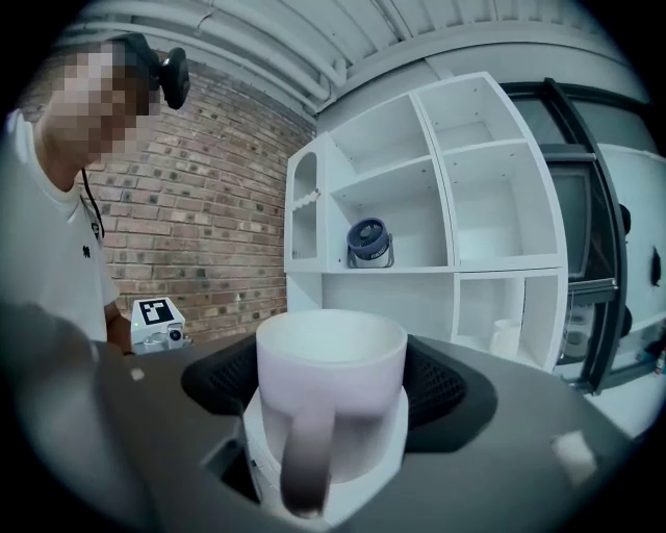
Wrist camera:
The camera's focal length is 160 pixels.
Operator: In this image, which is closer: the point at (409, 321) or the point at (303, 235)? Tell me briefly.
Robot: Closer: the point at (409, 321)
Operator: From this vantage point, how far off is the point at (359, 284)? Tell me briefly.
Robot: 0.824 meters, roughly.
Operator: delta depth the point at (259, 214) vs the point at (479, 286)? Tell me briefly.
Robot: by 0.329 meters
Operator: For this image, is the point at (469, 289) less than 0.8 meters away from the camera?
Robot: Yes.
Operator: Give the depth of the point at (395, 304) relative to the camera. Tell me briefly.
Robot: Estimated at 0.704 meters.
